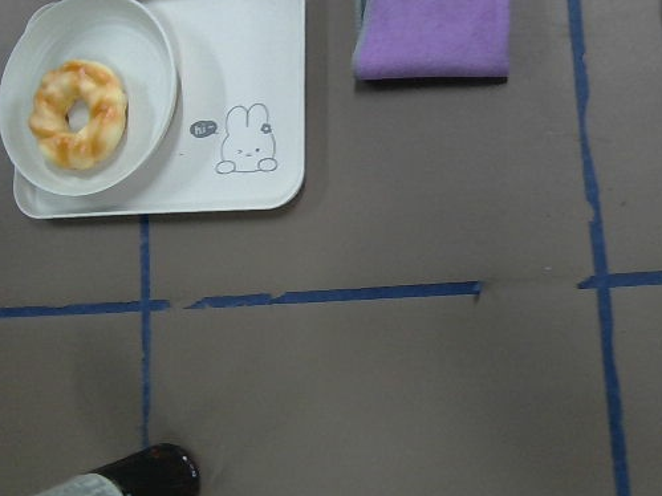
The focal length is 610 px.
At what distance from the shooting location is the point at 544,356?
45.9 centimetres

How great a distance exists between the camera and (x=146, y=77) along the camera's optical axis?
0.587m

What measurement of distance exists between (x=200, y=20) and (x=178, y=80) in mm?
61

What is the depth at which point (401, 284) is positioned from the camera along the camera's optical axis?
1.638 ft

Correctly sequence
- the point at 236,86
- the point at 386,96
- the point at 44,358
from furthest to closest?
the point at 44,358 → the point at 236,86 → the point at 386,96

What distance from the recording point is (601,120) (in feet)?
1.503

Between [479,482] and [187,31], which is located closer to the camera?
[479,482]

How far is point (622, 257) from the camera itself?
446 millimetres

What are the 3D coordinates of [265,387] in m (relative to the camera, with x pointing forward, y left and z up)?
(0.531, 0.055, -0.119)

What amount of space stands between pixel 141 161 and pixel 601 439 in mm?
439

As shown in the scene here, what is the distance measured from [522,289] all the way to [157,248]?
0.328 meters

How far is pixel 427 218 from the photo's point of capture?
1.628ft

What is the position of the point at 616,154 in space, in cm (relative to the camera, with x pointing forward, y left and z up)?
(45.3, -21.6, 7.1)

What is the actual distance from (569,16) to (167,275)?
410 millimetres

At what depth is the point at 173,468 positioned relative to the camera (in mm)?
523

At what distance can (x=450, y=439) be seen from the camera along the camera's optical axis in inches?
18.78

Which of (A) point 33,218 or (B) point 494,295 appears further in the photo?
(A) point 33,218

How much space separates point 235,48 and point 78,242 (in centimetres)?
24.0

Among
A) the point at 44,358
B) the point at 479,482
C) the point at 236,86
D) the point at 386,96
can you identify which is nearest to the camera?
the point at 479,482

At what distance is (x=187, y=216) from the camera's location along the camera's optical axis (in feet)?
1.866

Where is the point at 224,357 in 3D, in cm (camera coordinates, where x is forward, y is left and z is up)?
(54.6, 9.2, -9.5)

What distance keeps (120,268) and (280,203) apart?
0.575 feet

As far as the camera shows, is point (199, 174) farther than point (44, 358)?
No
